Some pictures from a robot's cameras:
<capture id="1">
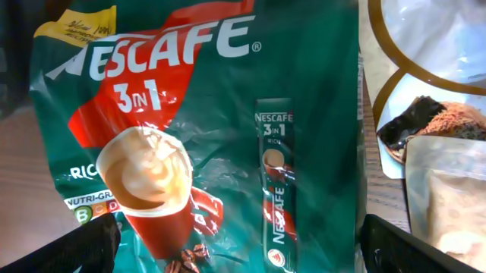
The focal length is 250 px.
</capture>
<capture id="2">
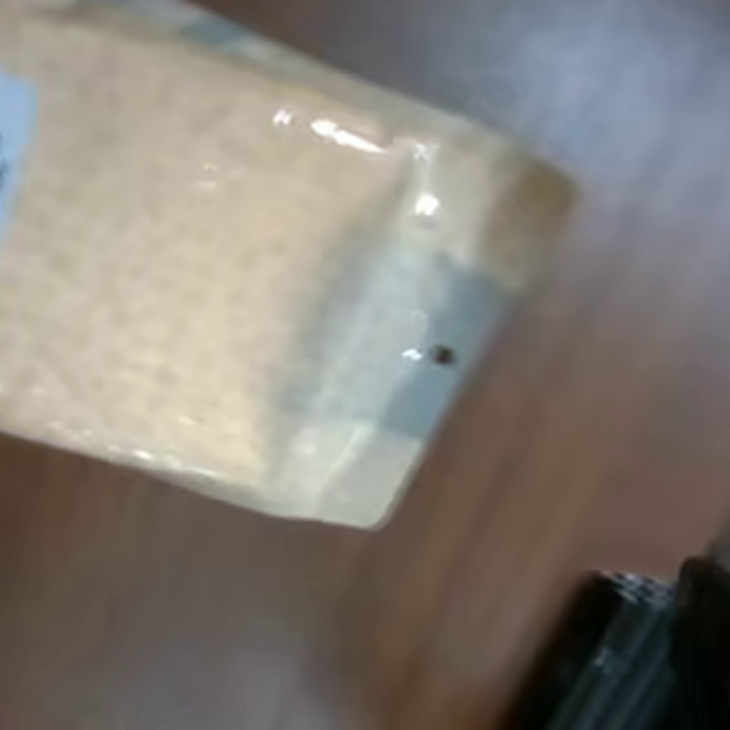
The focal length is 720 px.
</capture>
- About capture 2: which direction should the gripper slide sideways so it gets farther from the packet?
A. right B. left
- A. right
